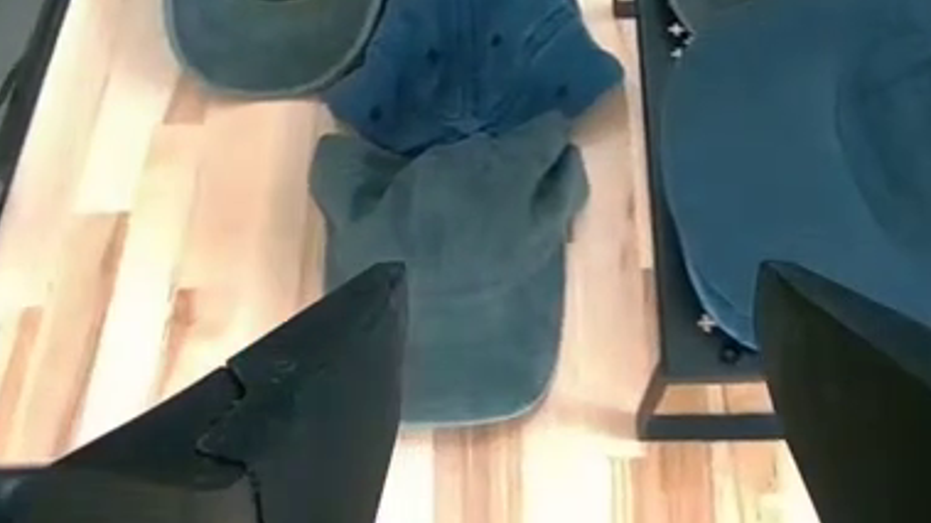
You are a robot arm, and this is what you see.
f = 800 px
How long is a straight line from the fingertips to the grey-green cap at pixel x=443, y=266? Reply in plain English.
The distance separating the grey-green cap at pixel x=443, y=266 from the fingertips is 36.6 cm.
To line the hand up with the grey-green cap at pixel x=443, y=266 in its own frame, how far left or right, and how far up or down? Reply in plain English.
To center the grey-green cap at pixel x=443, y=266 on the tool axis, the gripper moves 5.6 cm left and 16.9 cm down.
